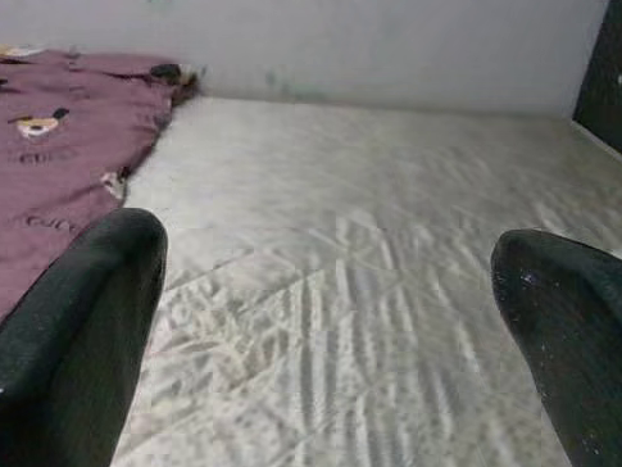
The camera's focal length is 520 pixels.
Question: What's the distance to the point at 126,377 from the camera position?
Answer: Approx. 8.4 cm.

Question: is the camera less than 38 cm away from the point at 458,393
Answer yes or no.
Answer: No.

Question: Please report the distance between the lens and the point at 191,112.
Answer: Approx. 129.1 cm.

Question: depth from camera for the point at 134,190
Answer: Approx. 93.1 cm.

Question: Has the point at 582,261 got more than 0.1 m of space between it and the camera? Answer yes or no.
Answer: No.

